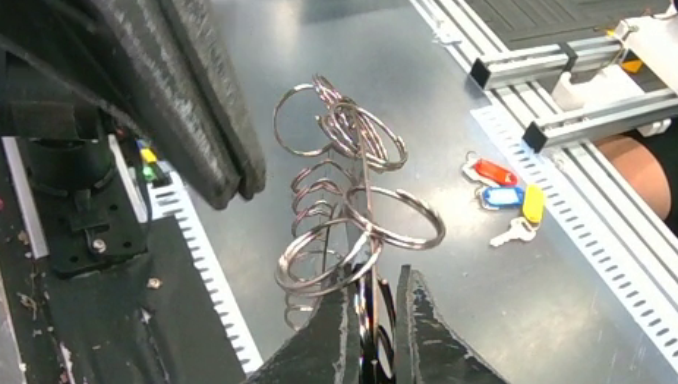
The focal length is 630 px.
**Please determine how far apart pixel (469, 383) and pixel (202, 279) are. In centimetres, please.**
46.1

**how far between pixel (213, 268) and pixel (299, 383)
In centimetres, please.**
46.1

**Is pixel (646, 186) out past 100 cm from the camera? Answer yes or no.**
No.

**Please report the distance between the lens and pixel (202, 279). In centimetres, please.**
52.0

**Is pixel (299, 383) further away from the camera than pixel (476, 235)? Answer yes or no.**
No.

**Tell me the distance from the viewpoint to pixel (213, 268). In centimetres, please.**
52.9

